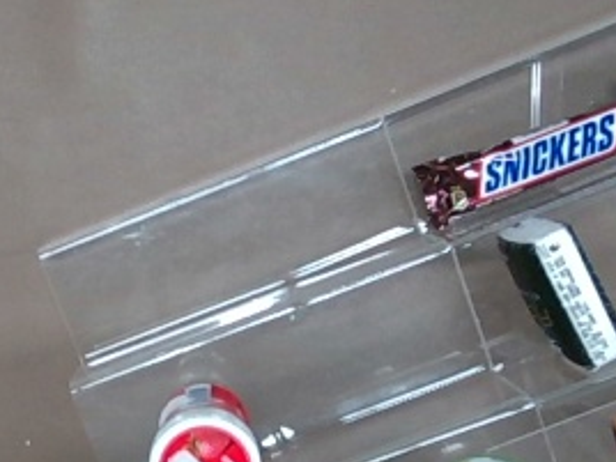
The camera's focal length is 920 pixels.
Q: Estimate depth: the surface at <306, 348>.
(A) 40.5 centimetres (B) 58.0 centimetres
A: B
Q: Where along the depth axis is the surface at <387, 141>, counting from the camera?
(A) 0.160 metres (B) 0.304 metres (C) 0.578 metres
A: C
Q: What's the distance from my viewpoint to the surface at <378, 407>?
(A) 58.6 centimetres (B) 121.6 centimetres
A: A
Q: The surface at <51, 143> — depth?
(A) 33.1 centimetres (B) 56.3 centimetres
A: B
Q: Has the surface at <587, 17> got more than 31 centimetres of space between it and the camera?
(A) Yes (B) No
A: A
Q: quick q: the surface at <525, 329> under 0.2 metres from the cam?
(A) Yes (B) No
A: B
